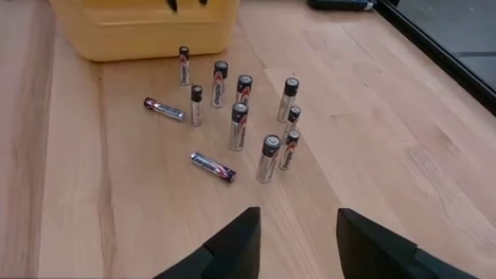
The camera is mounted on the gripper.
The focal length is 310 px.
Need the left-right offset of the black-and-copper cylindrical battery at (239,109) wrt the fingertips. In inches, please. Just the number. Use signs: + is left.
+1.6
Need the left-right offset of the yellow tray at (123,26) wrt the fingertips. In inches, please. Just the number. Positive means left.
+6.5
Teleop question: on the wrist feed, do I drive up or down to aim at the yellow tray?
up
